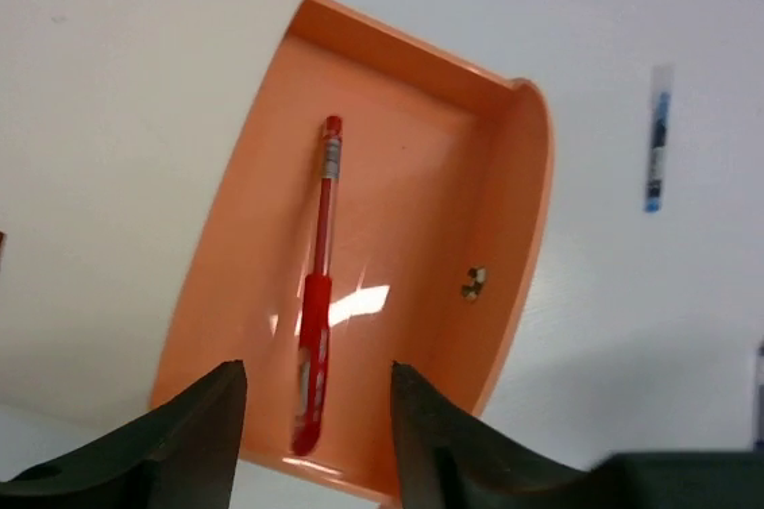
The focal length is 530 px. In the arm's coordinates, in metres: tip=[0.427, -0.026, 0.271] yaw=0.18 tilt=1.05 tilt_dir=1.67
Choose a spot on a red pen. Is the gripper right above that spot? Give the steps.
Red pen: pixel (319, 281)
Spot straight below the gripper: (296, 384)
Offset right in the image ~ 0.010 m
Offset up in the image ~ 0.044 m
Image right, in the arm's axes = (cos(yaw), sin(yaw)) = (cos(0.18), sin(0.18)) = (0.984, 0.179)
Image up, in the arm's axes = (-sin(yaw), cos(yaw)) = (-0.179, 0.984)
Move = offset right * image right + offset up * image up = 0.010 * (0.984, 0.179) + 0.044 * (-0.179, 0.984) = (0.002, 0.045) m
New position = tip + move = (0.427, -0.026) + (0.002, 0.045) = (0.429, 0.019) m
Distance to move = sqrt(0.002**2 + 0.045**2) = 0.045 m
Lined up (within 0.02 m)? 0.045 >= 0.02, so no
